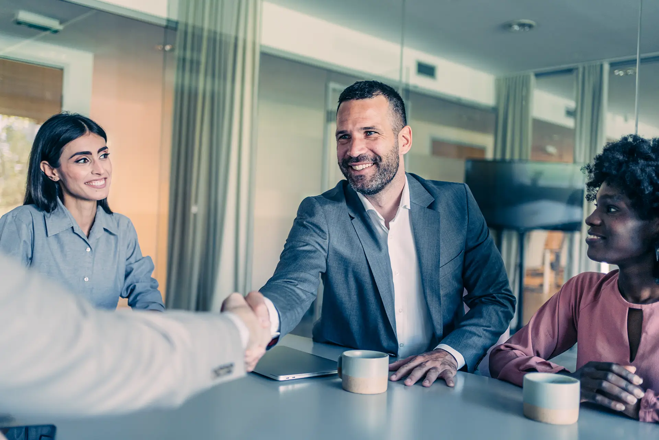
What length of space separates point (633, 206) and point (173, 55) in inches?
156

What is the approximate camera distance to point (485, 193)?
4180mm

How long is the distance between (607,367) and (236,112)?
3742mm

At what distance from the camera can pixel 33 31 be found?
369 cm

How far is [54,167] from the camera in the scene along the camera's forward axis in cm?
230

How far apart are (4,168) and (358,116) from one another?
110 inches

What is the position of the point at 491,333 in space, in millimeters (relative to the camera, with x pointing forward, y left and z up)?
(1701, -514, -359)

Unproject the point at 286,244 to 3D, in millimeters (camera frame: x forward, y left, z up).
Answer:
(1836, 149, -84)

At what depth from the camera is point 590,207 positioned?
331 cm

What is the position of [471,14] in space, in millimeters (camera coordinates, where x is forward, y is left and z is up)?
(4086, -1081, 1560)

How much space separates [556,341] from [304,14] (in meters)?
3.96

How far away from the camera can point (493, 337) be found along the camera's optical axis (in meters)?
1.71

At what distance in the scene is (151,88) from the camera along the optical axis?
15.4 feet

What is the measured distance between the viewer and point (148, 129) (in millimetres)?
4727

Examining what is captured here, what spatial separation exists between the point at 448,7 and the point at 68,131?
297 centimetres

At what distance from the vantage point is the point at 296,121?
511 cm

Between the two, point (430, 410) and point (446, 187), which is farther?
point (446, 187)

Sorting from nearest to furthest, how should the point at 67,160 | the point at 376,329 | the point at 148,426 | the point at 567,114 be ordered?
the point at 148,426 → the point at 376,329 → the point at 67,160 → the point at 567,114

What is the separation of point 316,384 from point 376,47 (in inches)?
150

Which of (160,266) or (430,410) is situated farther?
(160,266)

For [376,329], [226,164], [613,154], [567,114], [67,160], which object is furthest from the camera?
[226,164]

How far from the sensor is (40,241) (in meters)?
2.10

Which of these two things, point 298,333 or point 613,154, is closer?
point 613,154
